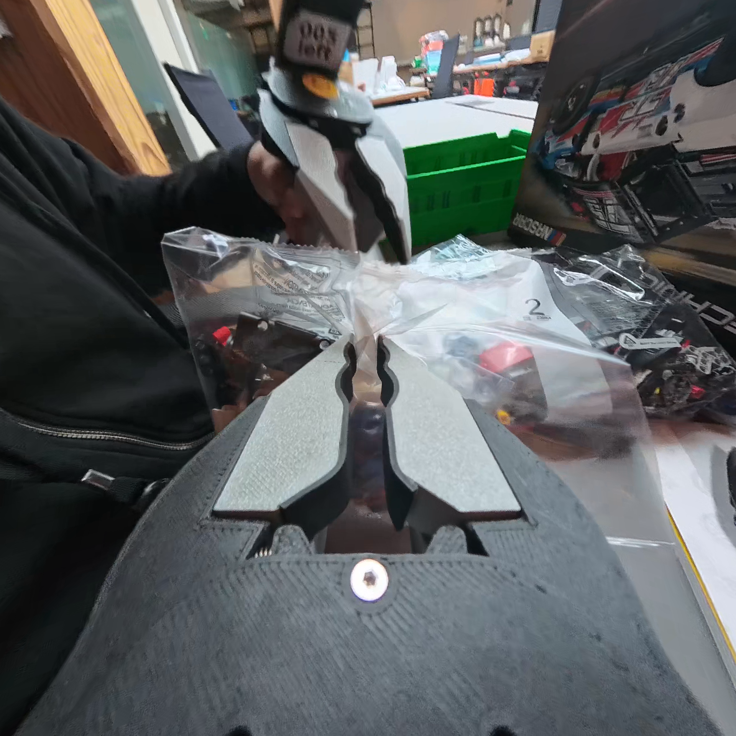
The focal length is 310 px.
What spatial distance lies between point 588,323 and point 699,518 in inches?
5.49

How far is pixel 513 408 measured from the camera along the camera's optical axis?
0.222m

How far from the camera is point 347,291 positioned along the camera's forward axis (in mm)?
143

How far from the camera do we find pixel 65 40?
558mm

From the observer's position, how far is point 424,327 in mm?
295

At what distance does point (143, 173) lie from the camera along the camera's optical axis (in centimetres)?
71.2

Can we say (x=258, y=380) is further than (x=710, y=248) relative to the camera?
No

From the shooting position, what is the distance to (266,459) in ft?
0.246

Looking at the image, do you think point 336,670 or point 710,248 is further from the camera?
point 710,248

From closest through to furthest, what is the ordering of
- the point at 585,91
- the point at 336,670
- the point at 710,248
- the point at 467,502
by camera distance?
the point at 336,670, the point at 467,502, the point at 710,248, the point at 585,91

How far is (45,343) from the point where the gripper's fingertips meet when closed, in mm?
246

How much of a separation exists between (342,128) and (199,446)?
266 millimetres

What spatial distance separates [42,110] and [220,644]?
1006 millimetres

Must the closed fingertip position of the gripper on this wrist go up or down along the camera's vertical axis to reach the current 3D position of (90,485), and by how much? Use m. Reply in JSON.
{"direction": "down", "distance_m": 0.088}

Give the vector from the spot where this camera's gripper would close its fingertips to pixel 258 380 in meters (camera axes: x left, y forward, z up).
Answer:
(0.054, 0.000, -0.020)

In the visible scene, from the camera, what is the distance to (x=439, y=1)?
479.8 centimetres

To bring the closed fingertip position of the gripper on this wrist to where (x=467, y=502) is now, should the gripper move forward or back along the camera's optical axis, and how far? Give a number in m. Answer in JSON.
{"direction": "back", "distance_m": 0.087}

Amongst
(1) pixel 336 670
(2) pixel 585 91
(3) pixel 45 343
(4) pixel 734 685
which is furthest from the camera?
(2) pixel 585 91

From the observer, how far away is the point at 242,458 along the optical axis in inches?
2.96

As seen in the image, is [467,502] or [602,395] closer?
[467,502]

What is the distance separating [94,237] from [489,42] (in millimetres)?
7275

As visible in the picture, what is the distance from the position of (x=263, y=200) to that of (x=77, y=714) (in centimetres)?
33.6

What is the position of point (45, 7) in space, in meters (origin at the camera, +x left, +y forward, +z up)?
(0.554, 0.529, 0.618)

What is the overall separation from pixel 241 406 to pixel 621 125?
42.0 cm

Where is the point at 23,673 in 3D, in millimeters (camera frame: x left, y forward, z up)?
(176, 158, -156)

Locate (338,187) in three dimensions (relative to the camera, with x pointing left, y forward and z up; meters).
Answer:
(0.017, 0.182, 0.106)

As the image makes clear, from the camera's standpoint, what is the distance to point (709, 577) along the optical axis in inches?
6.22
